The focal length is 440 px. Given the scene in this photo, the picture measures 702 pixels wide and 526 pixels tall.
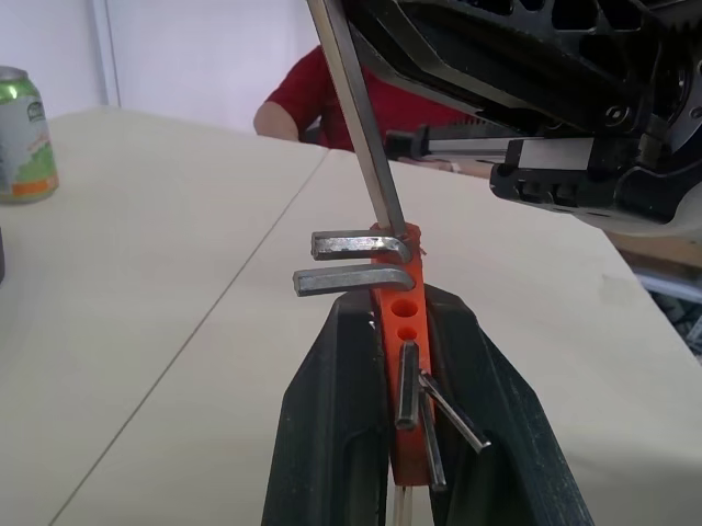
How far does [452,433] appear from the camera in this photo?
0.062 metres

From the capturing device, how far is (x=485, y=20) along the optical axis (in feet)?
0.223

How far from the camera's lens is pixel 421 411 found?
65 millimetres

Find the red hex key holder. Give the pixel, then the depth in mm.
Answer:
[394,353], 71 mm

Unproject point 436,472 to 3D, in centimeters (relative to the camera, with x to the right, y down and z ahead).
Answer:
(1.2, 2.9, 6.0)

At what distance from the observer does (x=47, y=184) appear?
399 millimetres

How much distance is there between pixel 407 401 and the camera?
0.209 ft

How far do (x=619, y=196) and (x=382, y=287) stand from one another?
2.18 inches

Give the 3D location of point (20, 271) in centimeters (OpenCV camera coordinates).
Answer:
(-24.3, 0.4, 31.6)

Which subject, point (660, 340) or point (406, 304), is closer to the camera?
point (406, 304)

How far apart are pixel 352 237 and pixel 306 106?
968 mm

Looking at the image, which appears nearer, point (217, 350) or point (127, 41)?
point (217, 350)

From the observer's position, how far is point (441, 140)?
13.2cm

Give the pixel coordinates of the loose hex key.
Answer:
(358, 121)

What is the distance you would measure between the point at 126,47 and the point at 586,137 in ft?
3.252

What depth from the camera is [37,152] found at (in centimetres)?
38.0

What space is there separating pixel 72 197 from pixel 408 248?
1.462 feet

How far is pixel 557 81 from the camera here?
0.082 m

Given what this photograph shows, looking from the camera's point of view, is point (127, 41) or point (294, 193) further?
point (127, 41)
